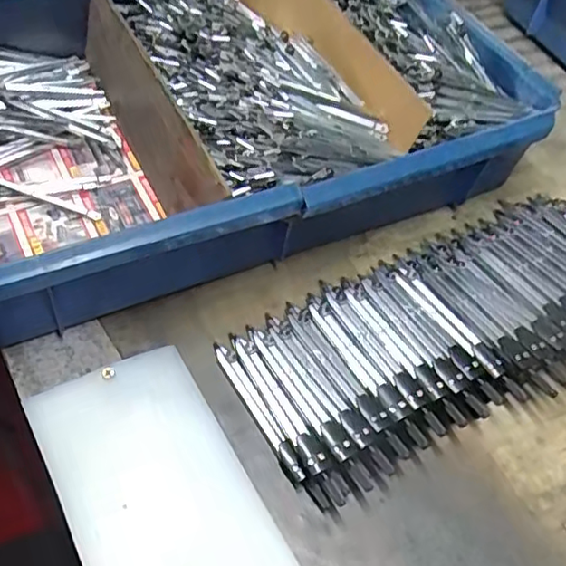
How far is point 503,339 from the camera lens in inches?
14.62

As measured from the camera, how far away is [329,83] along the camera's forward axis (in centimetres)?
43.9

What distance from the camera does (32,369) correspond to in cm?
35.1

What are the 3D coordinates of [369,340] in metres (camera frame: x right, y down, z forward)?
(0.051, 0.035, 0.379)

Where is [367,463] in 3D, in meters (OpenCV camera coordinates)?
(0.044, 0.095, 0.329)

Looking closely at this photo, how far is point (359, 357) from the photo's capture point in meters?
0.374

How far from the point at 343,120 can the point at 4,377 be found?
19.15 inches

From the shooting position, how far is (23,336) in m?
0.353

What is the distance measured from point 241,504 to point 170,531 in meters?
0.039

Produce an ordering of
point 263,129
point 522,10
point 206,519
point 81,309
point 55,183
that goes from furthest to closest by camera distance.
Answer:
point 522,10, point 55,183, point 263,129, point 81,309, point 206,519

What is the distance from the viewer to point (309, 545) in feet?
1.023

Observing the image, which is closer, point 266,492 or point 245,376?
point 266,492

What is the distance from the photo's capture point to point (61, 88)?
0.474 metres

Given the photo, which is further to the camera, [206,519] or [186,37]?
[186,37]

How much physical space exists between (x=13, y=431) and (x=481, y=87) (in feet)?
2.013

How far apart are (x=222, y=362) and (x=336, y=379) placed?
68 millimetres

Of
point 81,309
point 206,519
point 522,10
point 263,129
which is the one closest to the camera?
point 206,519

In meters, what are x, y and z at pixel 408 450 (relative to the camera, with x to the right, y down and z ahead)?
(0.067, 0.090, 0.338)

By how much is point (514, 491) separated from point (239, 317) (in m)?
0.183

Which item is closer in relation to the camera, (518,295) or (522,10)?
(518,295)

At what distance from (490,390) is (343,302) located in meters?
0.099

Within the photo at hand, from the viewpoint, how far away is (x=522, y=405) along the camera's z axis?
0.374 metres

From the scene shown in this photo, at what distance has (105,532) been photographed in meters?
0.294
